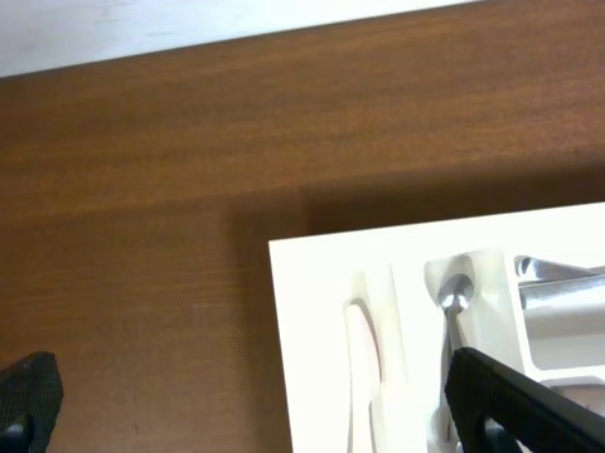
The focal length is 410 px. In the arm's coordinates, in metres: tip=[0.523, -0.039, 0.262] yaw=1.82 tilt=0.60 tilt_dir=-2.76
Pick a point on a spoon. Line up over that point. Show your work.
Spoon: at (604, 395)
Where the gripper would land: (282, 309)
Error right in the image ≈ 0.252 m
Error up in the image ≈ -0.066 m
Image right, in the arm's axes = (cos(yaw), sin(yaw)) = (cos(1.82), sin(1.82)) = (-0.247, 0.969)
Image up, in the arm's axes = (-sin(yaw), cos(yaw)) = (-0.969, -0.247)
Move = error right × image right + error up × image up = 0.252 × (-0.247, 0.969) + (-0.066) × (-0.969, -0.247) = (0.002, 0.260) m
Goal = tip + move = (0.523, -0.039) + (0.002, 0.260) = (0.525, 0.221) m
Length of the move = √(0.002² + 0.260²) = 0.260 m
Lined up before the move (within 0.02 m)? 0.260 ≥ 0.02, so no
